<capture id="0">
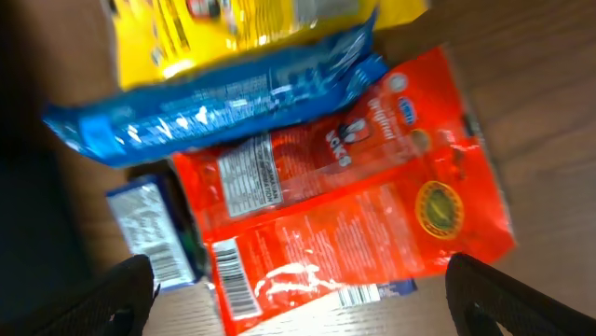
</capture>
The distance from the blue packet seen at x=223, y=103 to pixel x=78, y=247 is 0.17 m.
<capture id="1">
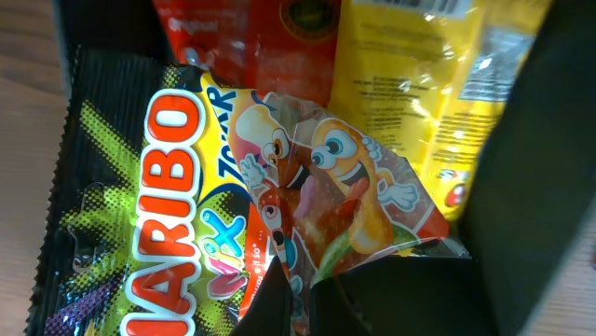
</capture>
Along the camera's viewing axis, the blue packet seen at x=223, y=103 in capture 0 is 0.15 m out.
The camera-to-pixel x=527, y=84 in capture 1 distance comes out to 0.15 m.
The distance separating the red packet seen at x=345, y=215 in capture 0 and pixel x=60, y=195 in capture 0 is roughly 0.21 m.
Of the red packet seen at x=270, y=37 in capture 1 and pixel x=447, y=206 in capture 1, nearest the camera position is the red packet seen at x=270, y=37 in capture 1.
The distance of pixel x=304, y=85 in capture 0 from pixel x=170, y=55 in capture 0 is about 0.07 m.
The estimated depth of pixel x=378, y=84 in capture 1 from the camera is 0.13 m.
